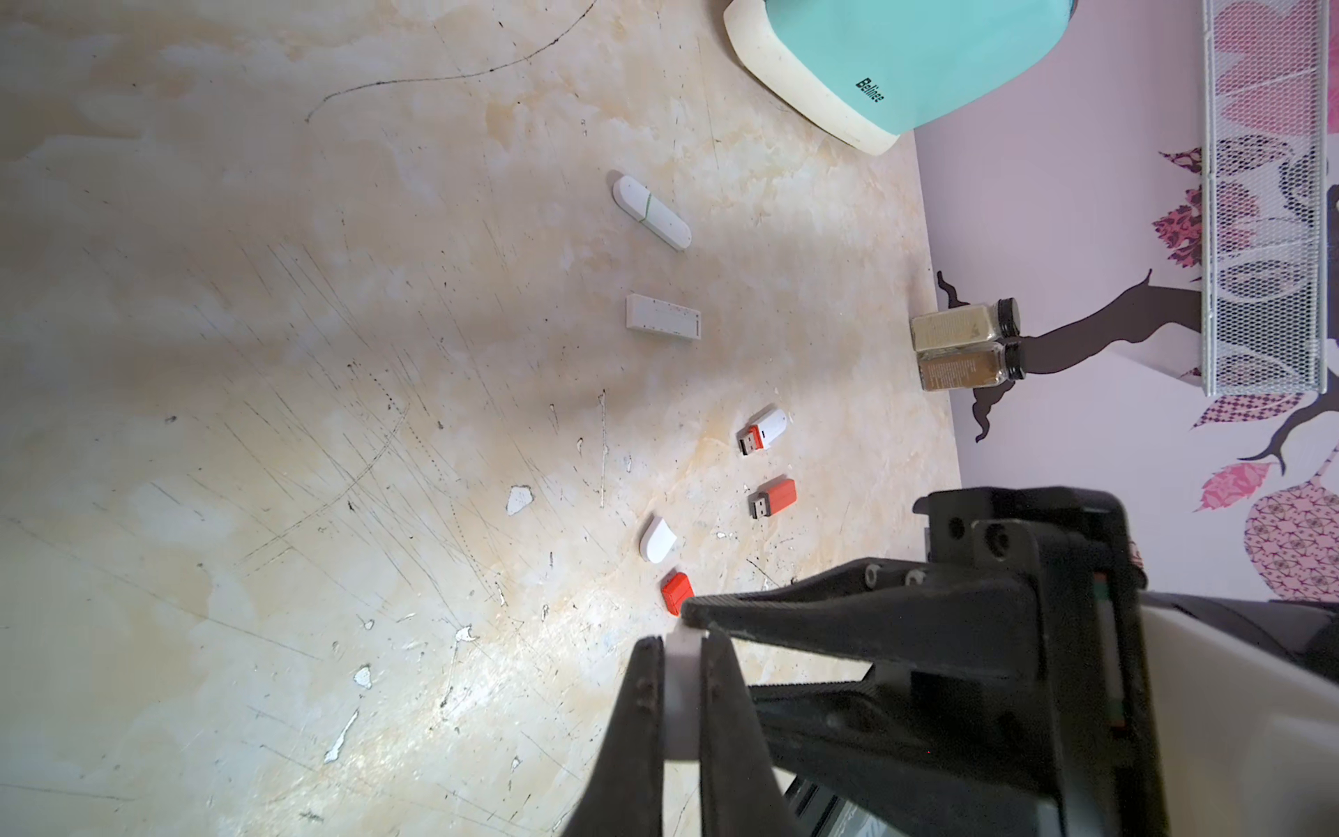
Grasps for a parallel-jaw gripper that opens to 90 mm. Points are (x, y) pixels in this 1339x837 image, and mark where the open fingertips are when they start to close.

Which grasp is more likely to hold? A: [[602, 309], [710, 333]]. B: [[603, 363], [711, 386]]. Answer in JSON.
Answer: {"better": "A", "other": "misses"}

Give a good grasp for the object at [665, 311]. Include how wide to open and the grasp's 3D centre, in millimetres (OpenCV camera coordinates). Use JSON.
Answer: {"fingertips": [[662, 288], [662, 354]], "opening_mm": 39, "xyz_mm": [-7, -46, 286]}

